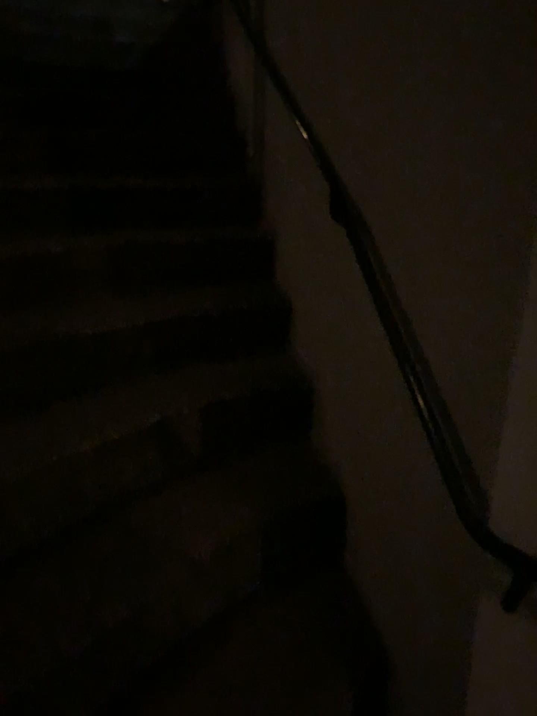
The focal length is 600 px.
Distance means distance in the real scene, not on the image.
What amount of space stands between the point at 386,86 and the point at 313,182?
0.63 m

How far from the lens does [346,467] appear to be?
4.99 ft

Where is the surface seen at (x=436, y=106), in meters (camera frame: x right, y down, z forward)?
(0.28, -0.40, 0.99)

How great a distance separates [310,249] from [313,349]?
0.30 metres

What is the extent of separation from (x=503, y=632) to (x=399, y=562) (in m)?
0.33

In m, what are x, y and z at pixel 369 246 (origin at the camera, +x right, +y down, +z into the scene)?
(0.22, -0.22, 1.30)

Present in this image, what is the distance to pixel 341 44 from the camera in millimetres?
1437

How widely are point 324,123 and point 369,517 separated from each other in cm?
101

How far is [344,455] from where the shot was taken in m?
1.54

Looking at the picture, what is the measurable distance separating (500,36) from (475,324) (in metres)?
0.39

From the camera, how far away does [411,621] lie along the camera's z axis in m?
1.18

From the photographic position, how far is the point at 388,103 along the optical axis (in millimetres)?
1175

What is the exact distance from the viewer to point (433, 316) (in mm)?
1032

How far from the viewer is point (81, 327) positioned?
174 cm

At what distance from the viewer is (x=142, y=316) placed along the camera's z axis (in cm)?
188

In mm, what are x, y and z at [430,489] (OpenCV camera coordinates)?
(292, 249, 1078)

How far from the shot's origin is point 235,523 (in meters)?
1.45
